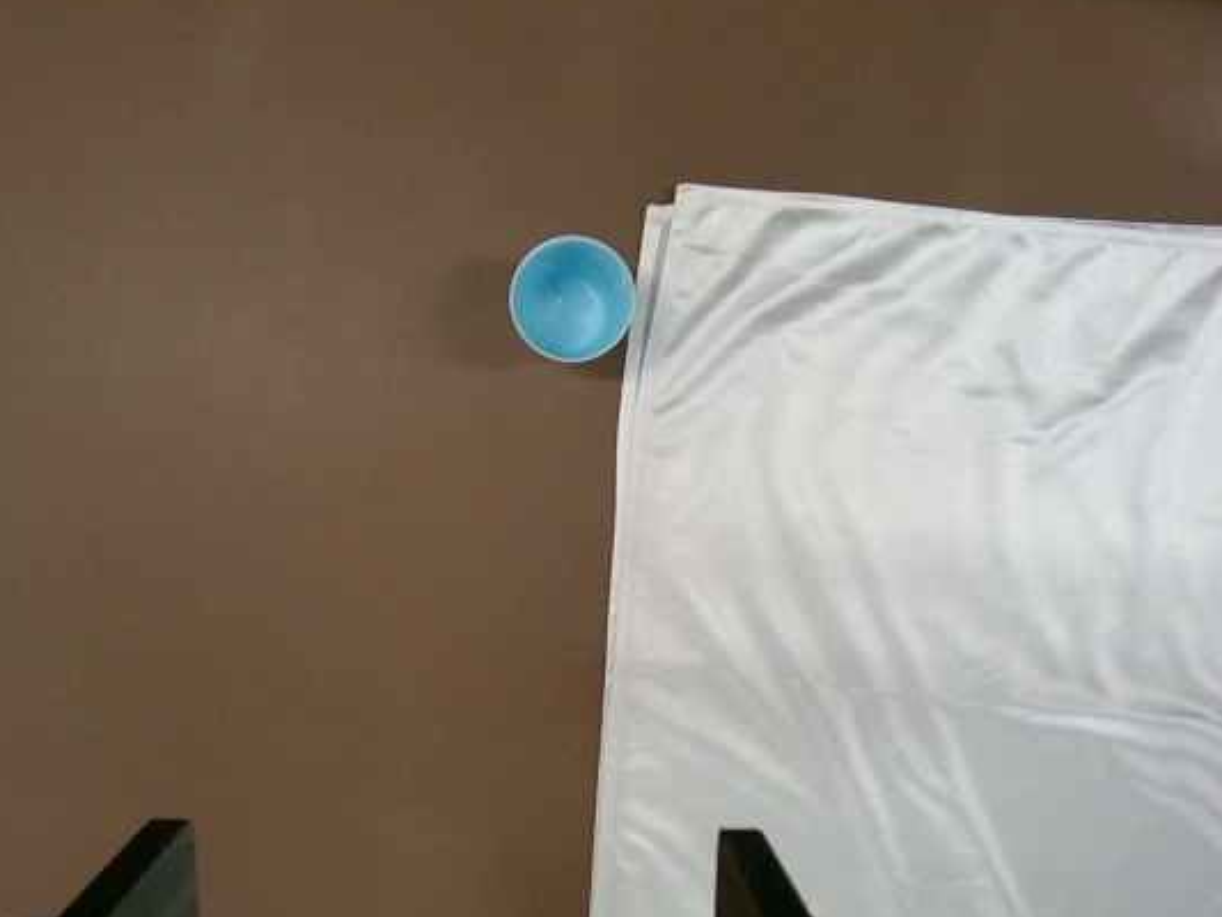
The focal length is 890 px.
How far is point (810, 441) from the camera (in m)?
0.631
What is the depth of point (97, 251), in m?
0.629
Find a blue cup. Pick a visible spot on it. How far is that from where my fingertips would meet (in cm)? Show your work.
Where the fingertips would meet: pixel (458, 868), depth ≈ 16.4 cm
Blue cup: pixel (572, 301), depth ≈ 62.0 cm
Forward = object depth − fingertip depth = 62.0 − 16.4 = 45.6 cm
Right of the fingertips ≈ 5.1 cm
Down from the fingertips ≈ -22.3 cm
Distance = √(forward² + right² + down²) = √(45.6² + 5.1² + (-22.3)²) = 51.0 cm
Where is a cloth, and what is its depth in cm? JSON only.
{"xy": [966, 617], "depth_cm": 64.3}
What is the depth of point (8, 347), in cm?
63.7
